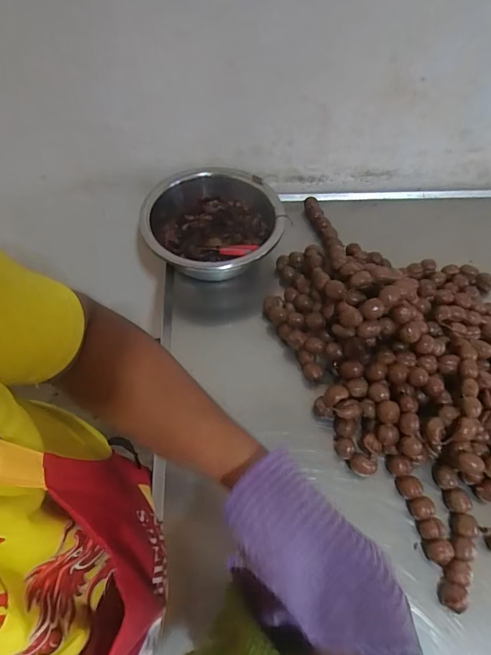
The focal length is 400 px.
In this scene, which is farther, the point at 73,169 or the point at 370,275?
the point at 73,169

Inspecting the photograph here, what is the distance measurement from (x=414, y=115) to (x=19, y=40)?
752 mm

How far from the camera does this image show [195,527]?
2.682 feet

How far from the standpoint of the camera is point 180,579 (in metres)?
0.71

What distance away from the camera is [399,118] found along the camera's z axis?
2.814ft

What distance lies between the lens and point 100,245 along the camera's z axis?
103.3cm

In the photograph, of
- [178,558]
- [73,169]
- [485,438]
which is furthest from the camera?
[73,169]

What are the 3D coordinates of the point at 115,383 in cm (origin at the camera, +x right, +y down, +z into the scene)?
(-12.6, 5.5, 39.0)

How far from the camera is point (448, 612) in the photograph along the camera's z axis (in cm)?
56.7

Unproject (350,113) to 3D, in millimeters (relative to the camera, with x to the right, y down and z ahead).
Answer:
(213, -436, 822)

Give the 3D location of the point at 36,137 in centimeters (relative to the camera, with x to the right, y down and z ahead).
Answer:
(-41.6, -37.7, 80.3)

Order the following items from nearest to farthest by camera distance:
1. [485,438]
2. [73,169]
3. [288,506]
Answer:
[288,506], [485,438], [73,169]

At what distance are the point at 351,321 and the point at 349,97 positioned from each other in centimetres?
44.9

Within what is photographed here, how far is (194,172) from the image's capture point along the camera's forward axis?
0.85 meters

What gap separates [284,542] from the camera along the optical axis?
297 mm

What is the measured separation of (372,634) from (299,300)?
57.6 centimetres

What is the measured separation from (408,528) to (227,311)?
20.96 inches

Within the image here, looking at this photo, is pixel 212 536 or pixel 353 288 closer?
pixel 353 288

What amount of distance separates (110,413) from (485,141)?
1021 mm

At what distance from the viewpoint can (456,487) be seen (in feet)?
2.07

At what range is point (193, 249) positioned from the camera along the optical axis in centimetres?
84.7

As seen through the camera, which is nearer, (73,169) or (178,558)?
(178,558)

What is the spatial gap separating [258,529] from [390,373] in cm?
44.8
